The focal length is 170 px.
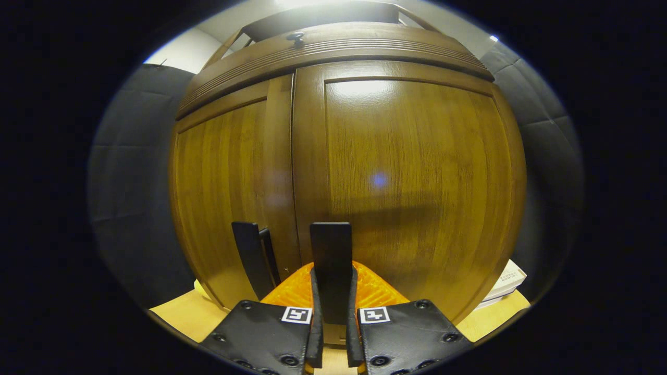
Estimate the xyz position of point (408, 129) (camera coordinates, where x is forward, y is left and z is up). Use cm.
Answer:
(12.6, -6.4, 6.0)

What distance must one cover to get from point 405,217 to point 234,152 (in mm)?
196

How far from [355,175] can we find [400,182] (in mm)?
39

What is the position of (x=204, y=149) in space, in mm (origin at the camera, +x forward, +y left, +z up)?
(173, 180, 66)

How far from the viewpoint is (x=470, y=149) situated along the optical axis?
0.385 ft

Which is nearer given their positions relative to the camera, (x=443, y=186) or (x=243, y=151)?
(x=443, y=186)

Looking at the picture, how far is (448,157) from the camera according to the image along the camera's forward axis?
123mm

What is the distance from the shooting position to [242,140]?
0.161m

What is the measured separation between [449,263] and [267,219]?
0.198 meters

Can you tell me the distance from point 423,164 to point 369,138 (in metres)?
0.054

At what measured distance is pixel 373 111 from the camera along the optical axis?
131 millimetres

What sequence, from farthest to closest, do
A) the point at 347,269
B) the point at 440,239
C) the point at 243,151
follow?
the point at 243,151
the point at 440,239
the point at 347,269

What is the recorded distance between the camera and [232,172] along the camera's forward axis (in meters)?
0.167

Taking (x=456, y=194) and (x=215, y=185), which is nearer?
(x=456, y=194)

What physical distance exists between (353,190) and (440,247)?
4.26 inches

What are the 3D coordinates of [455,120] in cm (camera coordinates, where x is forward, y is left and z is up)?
(11.7, -11.6, 7.7)

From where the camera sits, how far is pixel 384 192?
0.447 feet

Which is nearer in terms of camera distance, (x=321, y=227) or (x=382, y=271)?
(x=321, y=227)

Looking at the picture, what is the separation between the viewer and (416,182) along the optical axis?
0.428 feet

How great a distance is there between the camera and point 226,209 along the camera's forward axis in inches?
6.78

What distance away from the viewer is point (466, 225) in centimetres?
12.6

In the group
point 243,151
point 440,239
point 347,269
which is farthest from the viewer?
point 243,151

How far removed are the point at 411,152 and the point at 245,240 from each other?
0.553 feet
